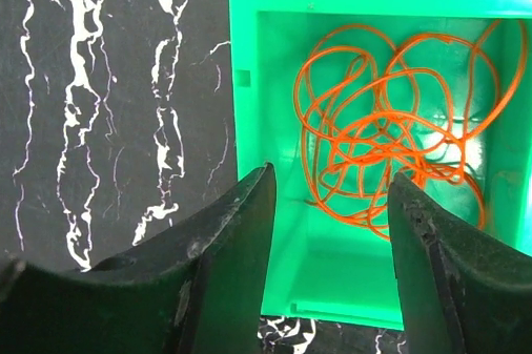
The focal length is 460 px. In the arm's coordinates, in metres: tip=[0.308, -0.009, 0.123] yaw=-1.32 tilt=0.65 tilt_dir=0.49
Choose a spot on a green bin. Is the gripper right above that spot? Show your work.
Green bin: pixel (329, 275)
Spot straight below the gripper: (363, 109)
Error right in the image ≈ -0.015 m
Error up in the image ≈ -0.092 m
Image right, in the arm's axes = (cos(yaw), sin(yaw)) = (cos(-1.32), sin(-1.32)) = (0.248, -0.969)
Image up, in the arm's axes = (-sin(yaw), cos(yaw)) = (0.969, 0.248)
Move = error right × image right + error up × image up = -0.015 × (0.248, -0.969) + (-0.092) × (0.969, 0.248) = (-0.093, -0.008) m
Target = tip + move = (0.308, -0.009) + (-0.093, -0.008) = (0.215, -0.017) m
Length of the move = √((-0.093)² + (-0.008)²) = 0.093 m
Lined up (within 0.02 m)? 0.093 ≥ 0.02, so no
